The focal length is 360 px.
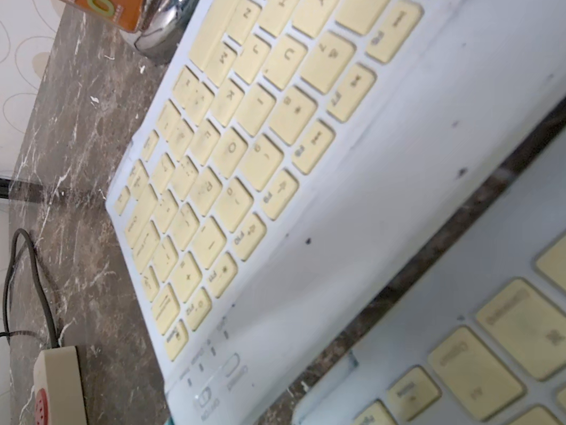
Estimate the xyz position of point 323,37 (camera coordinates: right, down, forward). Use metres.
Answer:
(0.011, -0.049, 0.117)

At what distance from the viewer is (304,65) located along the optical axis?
0.120 meters

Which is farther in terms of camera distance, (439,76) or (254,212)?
(254,212)

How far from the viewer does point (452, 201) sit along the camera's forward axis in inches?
3.34

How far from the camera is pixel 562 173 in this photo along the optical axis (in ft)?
0.293

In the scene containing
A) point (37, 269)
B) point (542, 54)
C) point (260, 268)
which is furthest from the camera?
point (37, 269)

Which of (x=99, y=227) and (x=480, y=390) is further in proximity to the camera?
(x=99, y=227)

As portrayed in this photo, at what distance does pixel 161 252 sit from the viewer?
5.90 inches

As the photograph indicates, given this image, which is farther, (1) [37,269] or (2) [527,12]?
(1) [37,269]

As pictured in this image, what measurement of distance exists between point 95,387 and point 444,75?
0.312 m

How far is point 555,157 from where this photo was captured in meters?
0.091

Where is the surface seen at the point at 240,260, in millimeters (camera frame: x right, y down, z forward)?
(-15, 15, 118)

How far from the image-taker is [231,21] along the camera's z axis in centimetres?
15.1

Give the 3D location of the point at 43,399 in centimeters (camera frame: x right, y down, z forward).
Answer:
(-20.7, 15.1, 27.0)

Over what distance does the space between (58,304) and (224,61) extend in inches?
13.62

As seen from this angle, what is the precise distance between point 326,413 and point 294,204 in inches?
2.65

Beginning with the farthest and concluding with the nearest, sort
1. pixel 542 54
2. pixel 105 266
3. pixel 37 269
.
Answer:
pixel 37 269 > pixel 105 266 > pixel 542 54

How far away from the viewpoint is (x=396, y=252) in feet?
0.287

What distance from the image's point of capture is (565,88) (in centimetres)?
8.4

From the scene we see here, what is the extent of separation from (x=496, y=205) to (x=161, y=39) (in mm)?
191

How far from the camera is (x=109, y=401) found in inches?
9.73

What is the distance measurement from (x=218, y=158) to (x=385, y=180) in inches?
2.74
